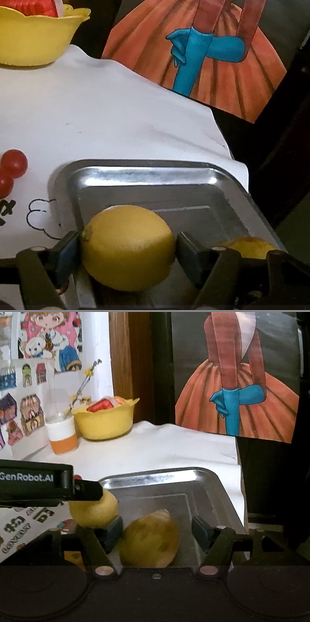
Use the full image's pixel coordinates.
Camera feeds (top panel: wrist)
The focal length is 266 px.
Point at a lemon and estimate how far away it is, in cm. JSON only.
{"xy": [128, 252], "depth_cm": 12.9}
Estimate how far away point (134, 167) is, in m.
0.256
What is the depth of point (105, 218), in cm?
14.2
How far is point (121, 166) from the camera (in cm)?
25.1
